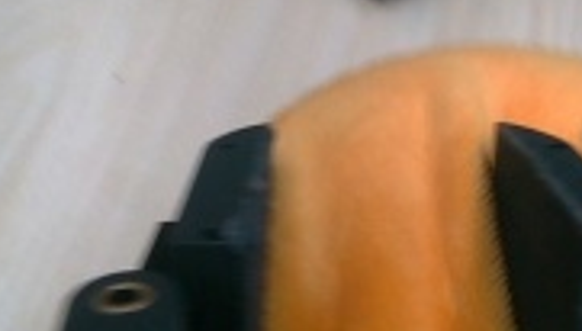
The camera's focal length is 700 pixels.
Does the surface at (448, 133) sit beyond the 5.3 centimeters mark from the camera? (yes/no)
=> Yes.
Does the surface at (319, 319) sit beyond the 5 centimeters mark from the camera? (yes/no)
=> Yes.
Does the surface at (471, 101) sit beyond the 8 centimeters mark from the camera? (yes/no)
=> Yes.
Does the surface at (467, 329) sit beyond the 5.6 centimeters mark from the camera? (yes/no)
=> Yes.
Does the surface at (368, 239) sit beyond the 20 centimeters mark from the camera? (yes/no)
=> No.
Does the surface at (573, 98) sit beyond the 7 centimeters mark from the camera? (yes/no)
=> Yes.
